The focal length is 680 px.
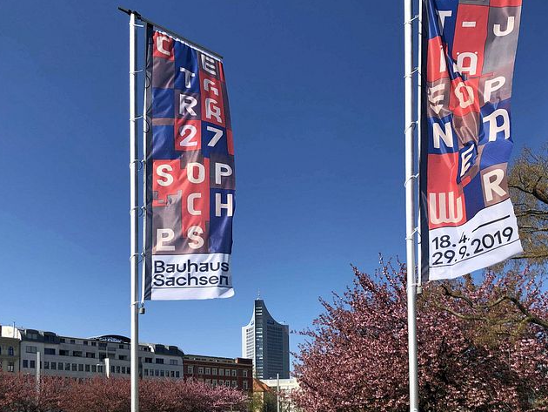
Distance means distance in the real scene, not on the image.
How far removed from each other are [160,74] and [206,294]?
568 cm

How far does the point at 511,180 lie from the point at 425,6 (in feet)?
36.3

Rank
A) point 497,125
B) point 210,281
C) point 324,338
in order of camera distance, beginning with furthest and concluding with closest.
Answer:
point 324,338 > point 210,281 > point 497,125

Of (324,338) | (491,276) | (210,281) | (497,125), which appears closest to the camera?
(497,125)

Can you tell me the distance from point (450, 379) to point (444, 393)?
69 centimetres

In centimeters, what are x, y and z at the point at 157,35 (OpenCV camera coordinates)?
(-295, -433, 1739)

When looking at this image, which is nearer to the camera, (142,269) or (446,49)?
(446,49)

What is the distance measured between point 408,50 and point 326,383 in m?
25.8

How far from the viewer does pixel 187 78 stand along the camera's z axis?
57.3ft

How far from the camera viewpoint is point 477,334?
23917 millimetres

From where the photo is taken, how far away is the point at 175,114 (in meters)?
17.1

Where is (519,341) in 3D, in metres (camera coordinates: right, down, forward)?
(9.73, 5.37, 27.00)

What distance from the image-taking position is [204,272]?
16270 millimetres

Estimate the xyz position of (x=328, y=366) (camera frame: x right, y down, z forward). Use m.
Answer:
(2.96, 8.72, 37.36)

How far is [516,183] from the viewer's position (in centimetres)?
2359

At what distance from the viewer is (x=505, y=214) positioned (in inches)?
506

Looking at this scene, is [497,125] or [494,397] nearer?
[497,125]

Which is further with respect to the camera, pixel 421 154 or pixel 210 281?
pixel 210 281

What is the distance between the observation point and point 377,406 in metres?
30.8

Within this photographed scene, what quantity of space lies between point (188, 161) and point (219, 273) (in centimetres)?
284

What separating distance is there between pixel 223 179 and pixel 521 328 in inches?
417

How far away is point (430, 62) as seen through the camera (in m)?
14.1

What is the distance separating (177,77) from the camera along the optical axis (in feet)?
57.0
